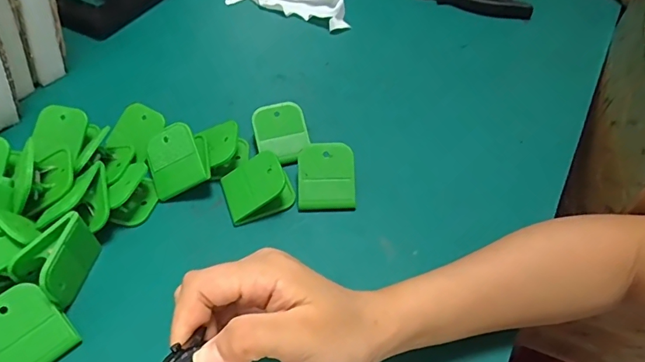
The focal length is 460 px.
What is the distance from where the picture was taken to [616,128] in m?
0.389

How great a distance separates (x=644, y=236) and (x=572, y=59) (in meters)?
0.238

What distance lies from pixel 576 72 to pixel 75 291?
501mm

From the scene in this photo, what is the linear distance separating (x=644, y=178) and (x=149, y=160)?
1.241 ft

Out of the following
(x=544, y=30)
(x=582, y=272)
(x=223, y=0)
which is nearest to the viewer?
(x=582, y=272)

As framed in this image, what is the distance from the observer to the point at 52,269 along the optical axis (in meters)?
0.307

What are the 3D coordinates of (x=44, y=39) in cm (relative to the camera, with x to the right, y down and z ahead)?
(-27.2, -13.8, 44.9)

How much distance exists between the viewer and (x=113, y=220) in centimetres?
36.9

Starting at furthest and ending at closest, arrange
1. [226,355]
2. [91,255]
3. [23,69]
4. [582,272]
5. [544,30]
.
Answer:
[544,30]
[23,69]
[91,255]
[582,272]
[226,355]

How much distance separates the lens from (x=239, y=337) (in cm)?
20.5

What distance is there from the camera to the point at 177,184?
0.380 meters

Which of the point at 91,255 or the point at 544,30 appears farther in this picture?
the point at 544,30

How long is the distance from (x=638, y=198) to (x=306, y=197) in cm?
24.8

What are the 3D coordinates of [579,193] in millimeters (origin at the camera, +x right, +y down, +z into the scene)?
(245, 12, 435)

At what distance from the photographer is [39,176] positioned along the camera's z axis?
0.359 metres

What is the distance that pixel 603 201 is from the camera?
15.02 inches

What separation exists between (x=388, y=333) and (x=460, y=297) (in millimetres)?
52

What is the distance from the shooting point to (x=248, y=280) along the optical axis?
223 mm

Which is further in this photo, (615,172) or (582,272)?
(615,172)

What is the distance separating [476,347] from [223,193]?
0.745ft

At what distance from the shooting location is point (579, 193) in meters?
0.434

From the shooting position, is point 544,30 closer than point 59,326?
No

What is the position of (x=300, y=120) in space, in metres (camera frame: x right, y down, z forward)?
(-0.020, -0.055, 0.414)
